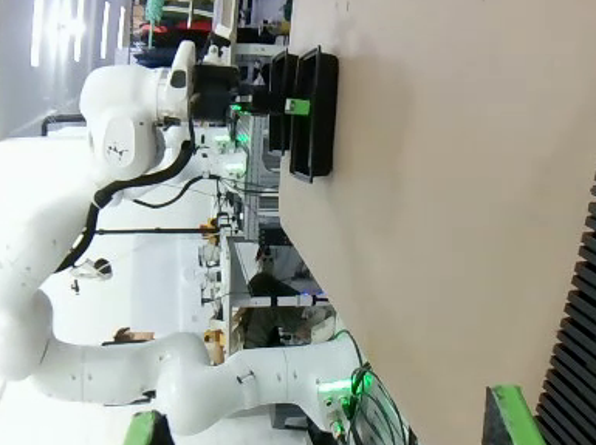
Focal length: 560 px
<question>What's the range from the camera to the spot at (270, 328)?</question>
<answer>about 309.1 cm</answer>
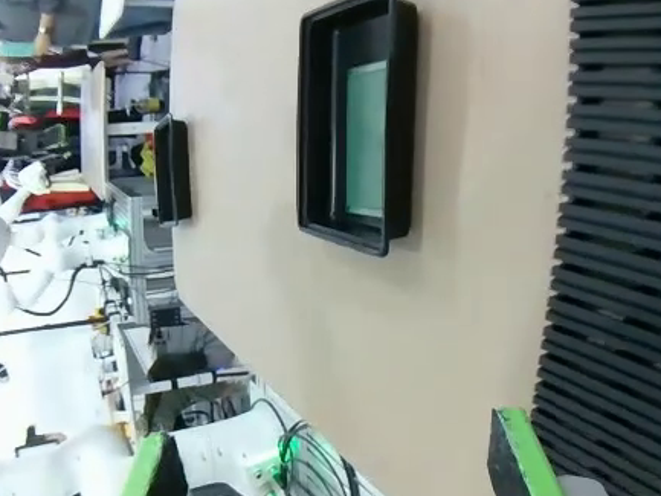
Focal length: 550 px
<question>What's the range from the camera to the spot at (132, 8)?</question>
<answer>about 183.3 cm</answer>
